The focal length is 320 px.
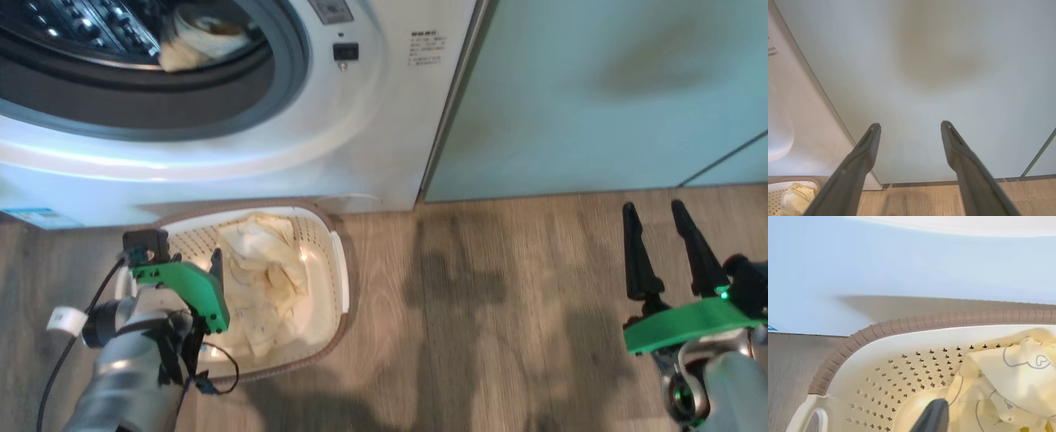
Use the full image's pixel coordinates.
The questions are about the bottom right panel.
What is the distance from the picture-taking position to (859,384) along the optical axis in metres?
0.31

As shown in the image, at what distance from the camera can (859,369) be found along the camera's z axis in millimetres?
300

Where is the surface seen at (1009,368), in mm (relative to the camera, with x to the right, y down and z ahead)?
(79, 37, 256)

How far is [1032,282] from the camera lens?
0.709 ft

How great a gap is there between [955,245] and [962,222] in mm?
15

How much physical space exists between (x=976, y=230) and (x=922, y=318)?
10.1 centimetres

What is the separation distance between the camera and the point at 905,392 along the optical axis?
38.1 centimetres

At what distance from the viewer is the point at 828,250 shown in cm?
22.8

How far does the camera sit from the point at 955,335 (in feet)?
0.90

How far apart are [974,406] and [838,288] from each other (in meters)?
0.15

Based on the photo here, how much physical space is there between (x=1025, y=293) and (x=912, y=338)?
4.05 inches

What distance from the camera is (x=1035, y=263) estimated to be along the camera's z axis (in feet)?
0.64

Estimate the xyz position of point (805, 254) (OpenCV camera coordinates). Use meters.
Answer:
(-0.066, -0.043, 0.239)

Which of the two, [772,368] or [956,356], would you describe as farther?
[772,368]

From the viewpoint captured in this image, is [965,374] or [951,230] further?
[965,374]

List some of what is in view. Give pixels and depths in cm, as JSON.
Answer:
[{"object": "cream basket", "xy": [999, 318], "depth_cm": 25.6}]

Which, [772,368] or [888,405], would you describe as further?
[772,368]

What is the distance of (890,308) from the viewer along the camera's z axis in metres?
0.30
